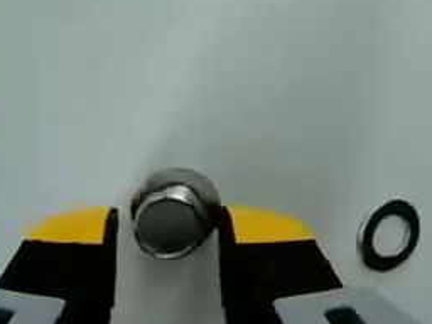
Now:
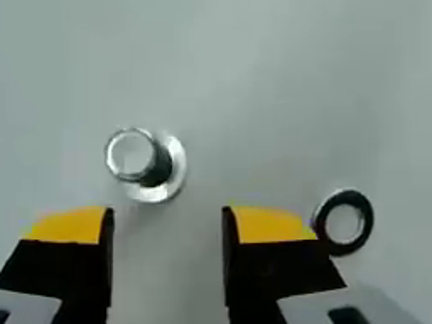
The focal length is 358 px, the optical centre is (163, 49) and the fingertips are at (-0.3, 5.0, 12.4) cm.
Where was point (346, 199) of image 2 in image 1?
[393, 209]
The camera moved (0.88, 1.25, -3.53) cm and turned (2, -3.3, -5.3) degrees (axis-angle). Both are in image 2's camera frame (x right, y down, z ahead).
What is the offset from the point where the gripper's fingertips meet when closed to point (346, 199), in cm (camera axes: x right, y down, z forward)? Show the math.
In image 1: (393, 209)
Lens distortion: too large to triangulate
Depth by eye: about 15.9 cm
Right of the camera: about 9.6 cm
Down from the camera: about 7.9 cm
From the fingertips = (right, down, depth) - fingertips = (9.6, 7.9, 15.9) - (-0.3, 5.0, 12.4) = (9.9, 2.9, 3.5) cm
Between the fingers? no
